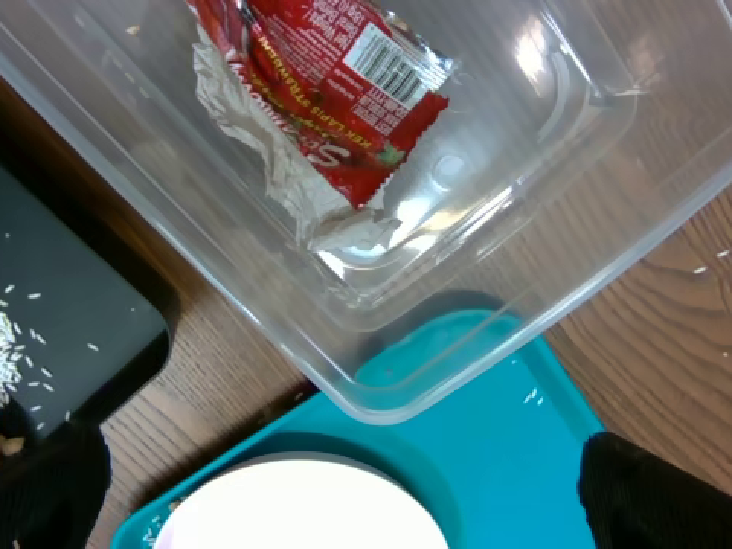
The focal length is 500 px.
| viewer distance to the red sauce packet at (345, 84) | 18 centimetres |
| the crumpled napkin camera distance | 22 centimetres |
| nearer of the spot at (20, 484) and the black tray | the spot at (20, 484) |
